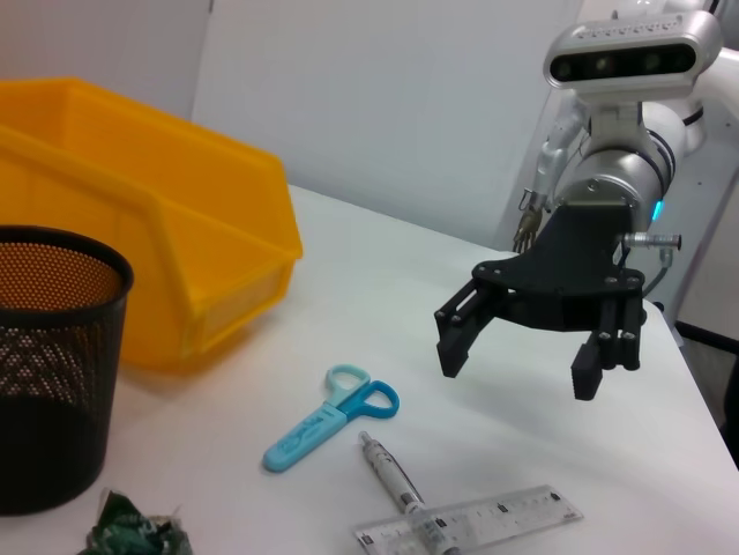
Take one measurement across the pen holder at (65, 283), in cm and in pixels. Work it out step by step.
Real span ≈ 12.5 cm
Edges: (66, 232), (66, 501)
Apparent span = 501 - 232 = 269 px
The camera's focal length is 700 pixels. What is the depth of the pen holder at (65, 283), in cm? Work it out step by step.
Distance from the camera = focal length · real span / apparent span = 700 · 12.5 / 269 = 32.5 cm
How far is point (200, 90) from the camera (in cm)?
85.5
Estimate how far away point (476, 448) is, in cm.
45.6
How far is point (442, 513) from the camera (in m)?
0.372
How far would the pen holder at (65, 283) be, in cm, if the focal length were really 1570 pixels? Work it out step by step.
Distance from the camera = focal length · real span / apparent span = 1570 · 12.5 / 269 = 73.0 cm
